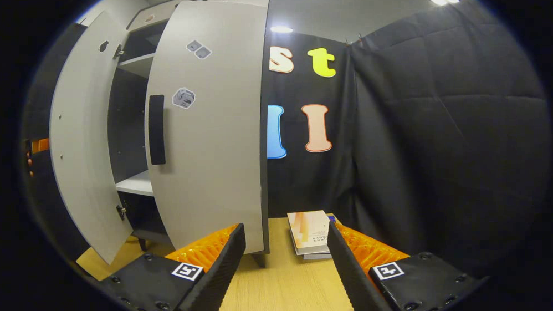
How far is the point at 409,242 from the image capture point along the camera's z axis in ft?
1.872

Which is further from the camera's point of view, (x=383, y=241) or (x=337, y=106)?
(x=337, y=106)

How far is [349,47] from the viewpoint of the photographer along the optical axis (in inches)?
38.62

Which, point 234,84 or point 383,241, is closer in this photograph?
point 234,84

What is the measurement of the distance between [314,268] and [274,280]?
163mm

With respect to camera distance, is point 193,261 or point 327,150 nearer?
point 193,261

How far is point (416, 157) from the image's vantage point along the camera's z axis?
1.986ft

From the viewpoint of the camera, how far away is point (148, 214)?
1.938ft

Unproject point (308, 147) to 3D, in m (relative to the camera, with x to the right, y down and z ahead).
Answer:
(0.177, -0.048, 0.946)

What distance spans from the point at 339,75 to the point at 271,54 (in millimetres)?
472

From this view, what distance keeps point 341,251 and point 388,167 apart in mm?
851

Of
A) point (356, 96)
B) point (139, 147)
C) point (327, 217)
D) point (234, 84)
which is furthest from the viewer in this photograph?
point (356, 96)

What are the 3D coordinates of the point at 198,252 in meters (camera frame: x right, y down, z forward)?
(-0.055, 0.076, 0.095)

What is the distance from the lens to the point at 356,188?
98.8cm

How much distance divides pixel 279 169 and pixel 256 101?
60.1 centimetres

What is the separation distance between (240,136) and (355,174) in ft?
2.844

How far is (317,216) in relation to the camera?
72.5 cm

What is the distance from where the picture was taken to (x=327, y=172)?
1.005 metres

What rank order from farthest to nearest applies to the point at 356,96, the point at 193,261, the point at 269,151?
the point at 356,96
the point at 269,151
the point at 193,261

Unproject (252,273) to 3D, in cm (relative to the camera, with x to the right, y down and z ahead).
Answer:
(-9.3, 47.6, 49.2)

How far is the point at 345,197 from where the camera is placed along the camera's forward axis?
102.2cm

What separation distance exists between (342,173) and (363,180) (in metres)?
0.142

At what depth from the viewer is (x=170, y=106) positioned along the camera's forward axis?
28.7cm
